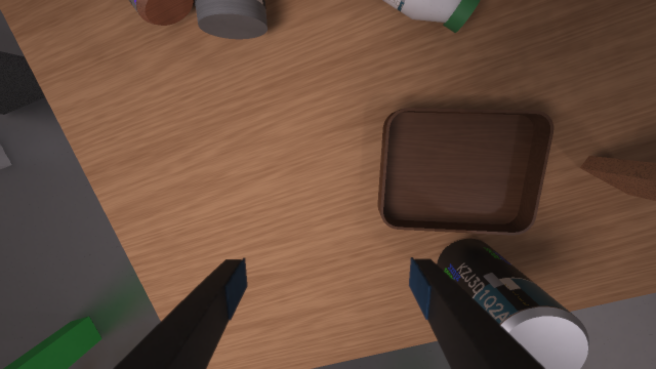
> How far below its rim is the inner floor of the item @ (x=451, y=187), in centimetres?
2.2 centimetres.
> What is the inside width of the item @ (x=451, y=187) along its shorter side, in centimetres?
11.6 centimetres.
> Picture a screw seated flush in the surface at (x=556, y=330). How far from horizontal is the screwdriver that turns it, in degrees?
90 deg.
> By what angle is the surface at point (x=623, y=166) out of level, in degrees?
90 deg.
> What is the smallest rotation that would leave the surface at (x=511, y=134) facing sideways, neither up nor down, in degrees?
90 deg.
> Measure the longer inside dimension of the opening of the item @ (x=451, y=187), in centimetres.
14.7 centimetres.
